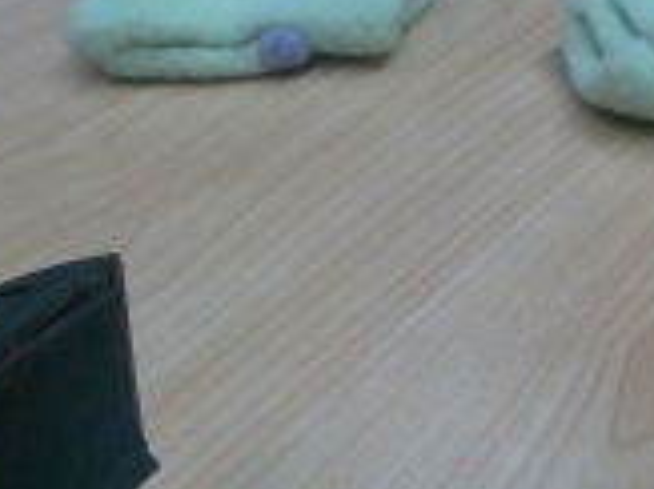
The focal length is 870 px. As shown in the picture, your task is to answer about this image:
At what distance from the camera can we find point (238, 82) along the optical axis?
290 mm

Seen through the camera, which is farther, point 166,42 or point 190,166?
point 166,42

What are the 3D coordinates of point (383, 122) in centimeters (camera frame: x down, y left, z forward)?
(-3.6, -1.7, 25.6)

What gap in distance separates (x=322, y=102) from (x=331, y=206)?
5.6 cm

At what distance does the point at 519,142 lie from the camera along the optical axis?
23.8 centimetres

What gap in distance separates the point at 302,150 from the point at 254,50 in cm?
5.0

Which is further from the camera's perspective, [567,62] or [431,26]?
[431,26]

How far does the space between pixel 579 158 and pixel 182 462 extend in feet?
0.42

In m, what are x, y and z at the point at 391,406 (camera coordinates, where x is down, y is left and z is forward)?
(0.032, -0.013, 0.169)

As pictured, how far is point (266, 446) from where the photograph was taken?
167 mm

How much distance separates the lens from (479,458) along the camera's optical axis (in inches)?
6.13

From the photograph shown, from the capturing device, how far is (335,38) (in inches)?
10.94

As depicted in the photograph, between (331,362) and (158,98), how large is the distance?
137mm

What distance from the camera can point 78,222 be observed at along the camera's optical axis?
238mm

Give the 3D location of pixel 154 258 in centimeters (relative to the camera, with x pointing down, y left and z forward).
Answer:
(0.4, 4.0, 22.0)

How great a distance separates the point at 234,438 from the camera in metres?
0.17

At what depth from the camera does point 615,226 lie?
0.663 feet

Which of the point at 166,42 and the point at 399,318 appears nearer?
the point at 399,318

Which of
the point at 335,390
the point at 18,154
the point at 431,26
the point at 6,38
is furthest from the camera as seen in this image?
the point at 6,38

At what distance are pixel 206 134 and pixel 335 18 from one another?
0.180 ft

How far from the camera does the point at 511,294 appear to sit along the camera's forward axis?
18.9 centimetres

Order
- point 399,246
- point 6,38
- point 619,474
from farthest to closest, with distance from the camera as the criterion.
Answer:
point 6,38
point 399,246
point 619,474

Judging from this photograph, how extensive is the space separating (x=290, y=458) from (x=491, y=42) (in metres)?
0.18
